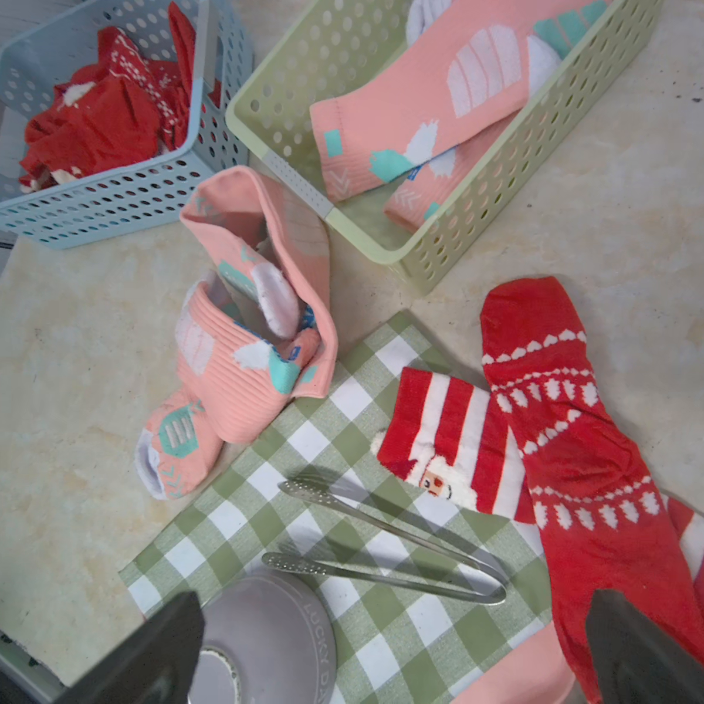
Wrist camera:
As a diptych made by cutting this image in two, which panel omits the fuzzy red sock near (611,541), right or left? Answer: left
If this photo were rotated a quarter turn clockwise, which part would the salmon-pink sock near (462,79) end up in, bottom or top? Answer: bottom
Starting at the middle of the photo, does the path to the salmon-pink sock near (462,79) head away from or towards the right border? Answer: towards
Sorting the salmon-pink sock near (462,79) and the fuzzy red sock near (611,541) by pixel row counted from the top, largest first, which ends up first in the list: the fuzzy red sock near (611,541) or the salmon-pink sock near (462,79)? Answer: the fuzzy red sock
